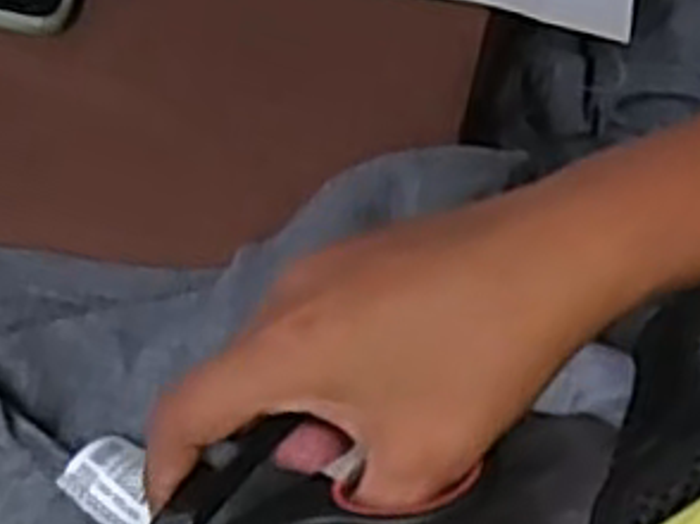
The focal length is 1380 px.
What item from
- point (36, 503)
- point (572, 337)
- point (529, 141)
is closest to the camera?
point (572, 337)

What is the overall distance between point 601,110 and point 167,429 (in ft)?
1.017

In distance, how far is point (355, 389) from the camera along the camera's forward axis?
363 millimetres

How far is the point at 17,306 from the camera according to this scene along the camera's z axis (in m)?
0.484

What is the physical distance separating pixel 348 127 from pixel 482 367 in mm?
190

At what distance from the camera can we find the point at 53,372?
463 mm

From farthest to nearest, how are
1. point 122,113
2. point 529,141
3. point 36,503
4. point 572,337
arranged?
point 529,141 > point 122,113 > point 36,503 > point 572,337

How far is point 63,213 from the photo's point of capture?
50.1cm

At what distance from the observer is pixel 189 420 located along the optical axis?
0.374 m

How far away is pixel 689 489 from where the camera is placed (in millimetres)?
349

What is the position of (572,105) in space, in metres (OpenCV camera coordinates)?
(0.100, -0.070, 0.624)

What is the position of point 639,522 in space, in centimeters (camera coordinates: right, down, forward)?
(7.3, 6.6, 35.0)

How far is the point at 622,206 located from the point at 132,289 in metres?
0.196

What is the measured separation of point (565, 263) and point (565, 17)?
0.715 ft

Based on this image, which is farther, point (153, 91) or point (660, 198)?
point (153, 91)

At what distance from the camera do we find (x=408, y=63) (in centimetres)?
53.5

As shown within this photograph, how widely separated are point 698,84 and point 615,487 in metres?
0.283

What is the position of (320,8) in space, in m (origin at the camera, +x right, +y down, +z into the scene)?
(-0.012, -0.099, 0.544)

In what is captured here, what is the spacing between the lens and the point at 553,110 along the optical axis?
2.051 ft

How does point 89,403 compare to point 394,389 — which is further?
point 89,403

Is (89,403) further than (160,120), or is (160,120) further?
(160,120)

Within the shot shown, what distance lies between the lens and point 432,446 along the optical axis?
0.365 m

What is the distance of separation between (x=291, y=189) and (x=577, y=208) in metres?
0.172
